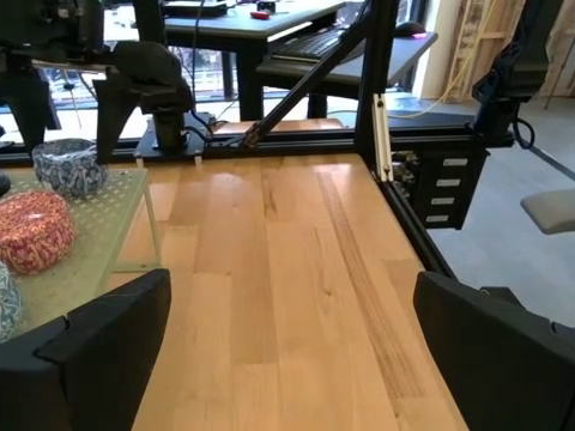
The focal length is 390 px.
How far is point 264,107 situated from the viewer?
3.767 feet

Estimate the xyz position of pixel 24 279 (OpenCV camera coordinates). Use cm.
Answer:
(-19.2, 4.7, 26.6)

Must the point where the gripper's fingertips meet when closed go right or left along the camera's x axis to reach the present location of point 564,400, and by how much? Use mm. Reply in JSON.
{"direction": "right", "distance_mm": 43}

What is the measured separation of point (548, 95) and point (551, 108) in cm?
31.6

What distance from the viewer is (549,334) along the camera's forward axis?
72 mm

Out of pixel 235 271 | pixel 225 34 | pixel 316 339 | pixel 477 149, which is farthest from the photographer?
pixel 225 34

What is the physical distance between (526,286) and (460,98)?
105.03 inches

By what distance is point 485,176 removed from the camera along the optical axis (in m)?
2.521

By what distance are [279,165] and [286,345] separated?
395 mm

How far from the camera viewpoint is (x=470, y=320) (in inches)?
3.37

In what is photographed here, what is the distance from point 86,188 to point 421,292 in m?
0.323

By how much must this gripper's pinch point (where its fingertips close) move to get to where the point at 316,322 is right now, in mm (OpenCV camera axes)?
(30, 95, 309)

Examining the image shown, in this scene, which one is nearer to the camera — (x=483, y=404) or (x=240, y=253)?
(x=483, y=404)

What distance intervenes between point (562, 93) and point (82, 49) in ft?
14.973

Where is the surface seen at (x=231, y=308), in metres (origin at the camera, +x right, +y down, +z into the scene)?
(-0.063, 0.104, 0.430)

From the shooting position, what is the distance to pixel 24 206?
10.78 inches

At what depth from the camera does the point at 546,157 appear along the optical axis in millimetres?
2646

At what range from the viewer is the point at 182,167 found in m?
0.705

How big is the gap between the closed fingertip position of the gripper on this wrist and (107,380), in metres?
0.054

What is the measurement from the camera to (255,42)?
3.361 ft

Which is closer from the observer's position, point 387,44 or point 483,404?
point 483,404

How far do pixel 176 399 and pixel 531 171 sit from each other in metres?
2.834

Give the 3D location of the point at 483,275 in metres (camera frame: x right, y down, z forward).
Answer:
(0.846, 0.263, 1.750)

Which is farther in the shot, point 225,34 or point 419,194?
point 225,34

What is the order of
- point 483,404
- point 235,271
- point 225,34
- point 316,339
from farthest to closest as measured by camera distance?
point 225,34, point 235,271, point 316,339, point 483,404

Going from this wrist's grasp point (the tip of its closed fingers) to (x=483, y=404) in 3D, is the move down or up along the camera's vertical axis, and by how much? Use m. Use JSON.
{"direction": "down", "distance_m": 0.019}

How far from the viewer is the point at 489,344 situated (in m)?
0.080
